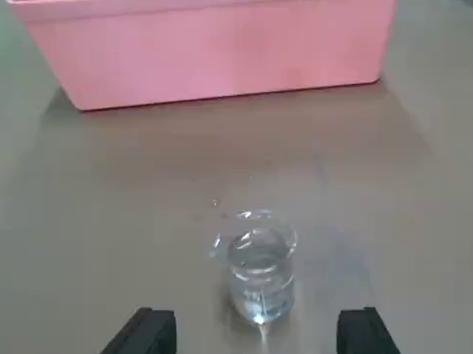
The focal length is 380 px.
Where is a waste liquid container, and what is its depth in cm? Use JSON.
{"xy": [211, 32], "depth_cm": 32.0}
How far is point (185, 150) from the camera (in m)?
0.314
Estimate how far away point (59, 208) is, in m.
0.272
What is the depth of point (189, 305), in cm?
21.1
